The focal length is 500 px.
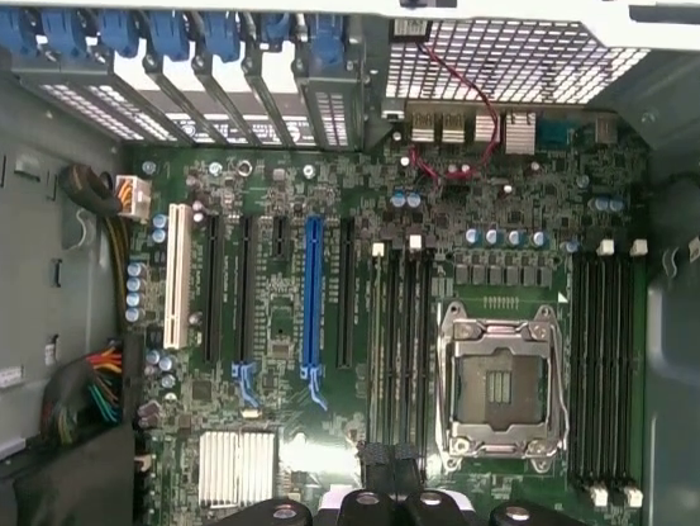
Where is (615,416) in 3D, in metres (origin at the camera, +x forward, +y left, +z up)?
(0.303, -0.167, -0.096)

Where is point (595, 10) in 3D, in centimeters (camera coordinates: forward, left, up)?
(17.0, -8.5, 8.7)

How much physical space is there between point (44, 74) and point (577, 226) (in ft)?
0.969

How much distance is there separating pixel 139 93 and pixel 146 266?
0.389 ft

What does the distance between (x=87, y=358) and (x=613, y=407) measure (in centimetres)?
30.8

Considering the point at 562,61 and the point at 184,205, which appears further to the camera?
the point at 184,205

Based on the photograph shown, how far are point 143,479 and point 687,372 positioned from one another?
0.326 m

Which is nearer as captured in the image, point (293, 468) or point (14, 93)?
point (14, 93)

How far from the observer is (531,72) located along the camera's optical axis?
0.785ft

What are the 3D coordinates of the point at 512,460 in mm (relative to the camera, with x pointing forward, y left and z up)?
(304, -101, -123)

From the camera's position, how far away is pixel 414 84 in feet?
0.853

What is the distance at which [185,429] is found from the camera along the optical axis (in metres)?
0.310

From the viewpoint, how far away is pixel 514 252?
0.310 meters

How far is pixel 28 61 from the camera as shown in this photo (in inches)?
8.28

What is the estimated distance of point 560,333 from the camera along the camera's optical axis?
0.305 m

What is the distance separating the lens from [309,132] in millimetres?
281

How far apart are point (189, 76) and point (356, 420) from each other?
213 millimetres

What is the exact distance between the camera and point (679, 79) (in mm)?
212

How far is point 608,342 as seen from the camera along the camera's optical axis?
30.3 cm

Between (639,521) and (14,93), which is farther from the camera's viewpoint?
(639,521)

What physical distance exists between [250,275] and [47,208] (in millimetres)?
112
